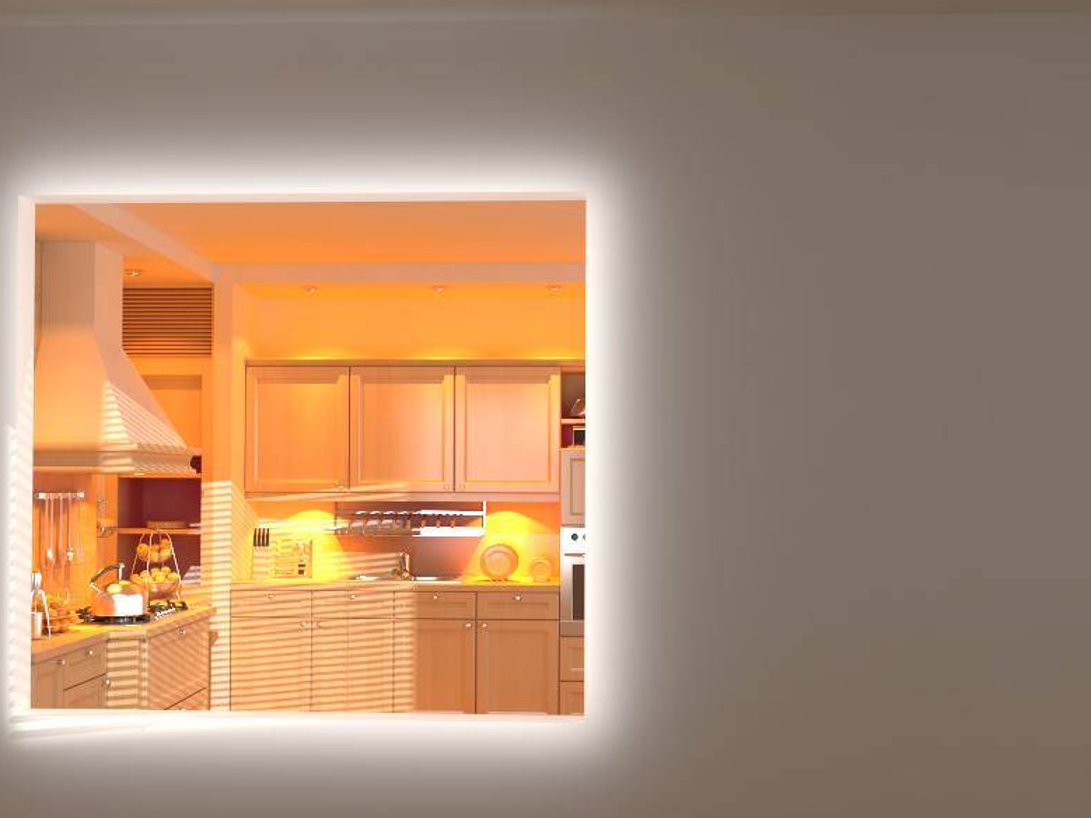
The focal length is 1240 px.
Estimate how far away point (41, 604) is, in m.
4.896
